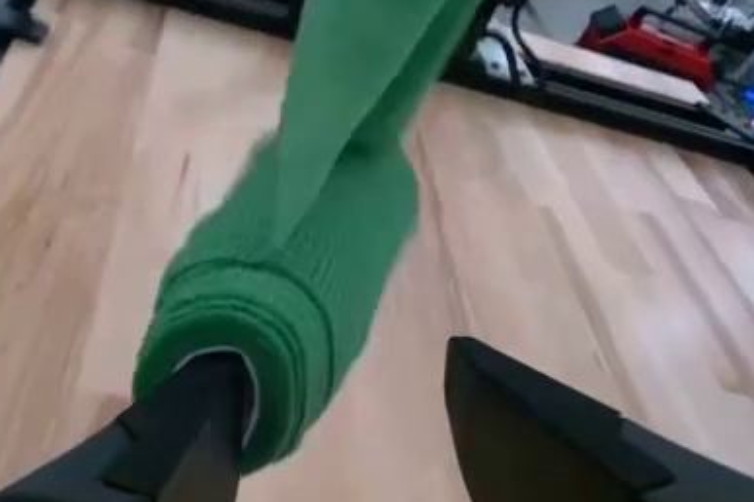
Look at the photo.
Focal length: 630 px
[INFO] distance from fingertips to the green fabric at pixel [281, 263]: 2.2 cm
